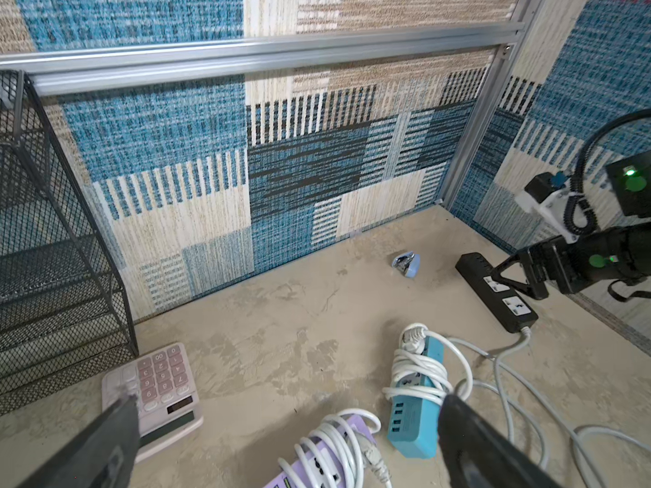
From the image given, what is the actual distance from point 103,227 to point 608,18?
0.825 m

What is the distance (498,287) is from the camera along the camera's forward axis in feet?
2.008

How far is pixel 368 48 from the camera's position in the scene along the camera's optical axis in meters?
0.440

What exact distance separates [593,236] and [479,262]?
0.247 m

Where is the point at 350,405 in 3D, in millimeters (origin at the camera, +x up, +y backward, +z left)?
(-216, -447, -32)

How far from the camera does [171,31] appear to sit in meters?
0.293

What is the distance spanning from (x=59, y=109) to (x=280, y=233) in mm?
374

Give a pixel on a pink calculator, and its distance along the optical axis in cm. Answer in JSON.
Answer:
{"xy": [161, 395], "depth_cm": 40.0}

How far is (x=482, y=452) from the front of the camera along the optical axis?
76mm

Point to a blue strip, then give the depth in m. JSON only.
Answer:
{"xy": [415, 419], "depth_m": 0.393}

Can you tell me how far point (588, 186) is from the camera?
0.633m

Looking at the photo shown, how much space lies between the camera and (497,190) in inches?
30.45

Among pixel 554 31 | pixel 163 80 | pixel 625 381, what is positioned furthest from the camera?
pixel 554 31

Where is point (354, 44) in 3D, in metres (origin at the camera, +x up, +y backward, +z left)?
(0.261, -0.423, -0.037)

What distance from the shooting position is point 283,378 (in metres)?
0.459

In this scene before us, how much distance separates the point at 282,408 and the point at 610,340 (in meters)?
0.586

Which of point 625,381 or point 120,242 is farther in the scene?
point 625,381

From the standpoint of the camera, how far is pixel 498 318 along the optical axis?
59.4cm

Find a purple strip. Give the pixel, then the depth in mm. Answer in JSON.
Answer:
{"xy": [293, 484], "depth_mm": 323}

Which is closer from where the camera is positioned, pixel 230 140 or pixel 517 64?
pixel 230 140
